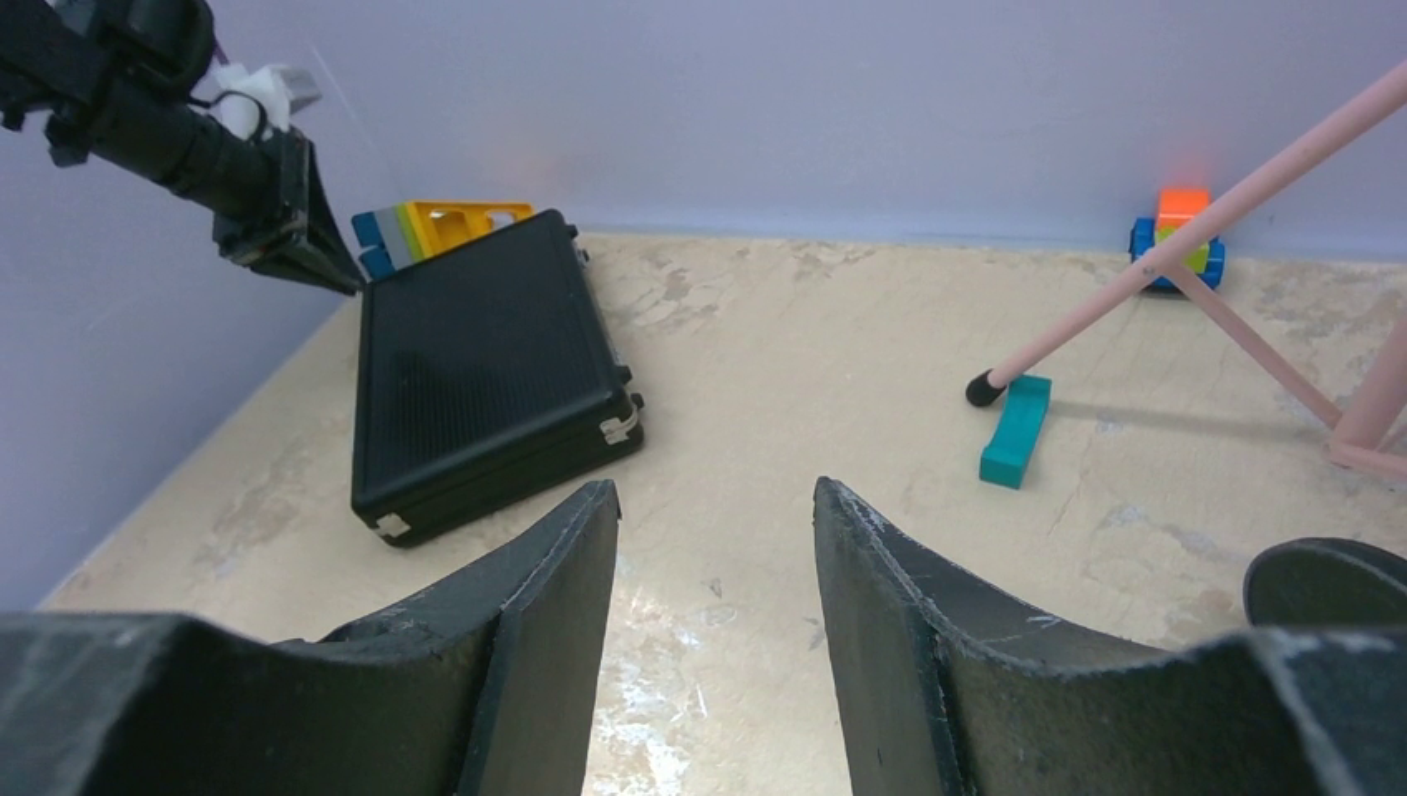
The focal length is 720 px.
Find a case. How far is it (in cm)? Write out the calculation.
Position in the image: (495, 402)
Edges: (356, 426), (604, 327)
Apparent size = √((604 - 356)² + (426 - 327)²) = 267 px
Actual size ≈ 20.4 cm
Distance = focal length × actual size / apparent size = 720 × 20.4 / 267 = 55.0 cm
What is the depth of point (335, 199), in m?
0.839
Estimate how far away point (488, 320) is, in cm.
59.9
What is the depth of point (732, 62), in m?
0.613
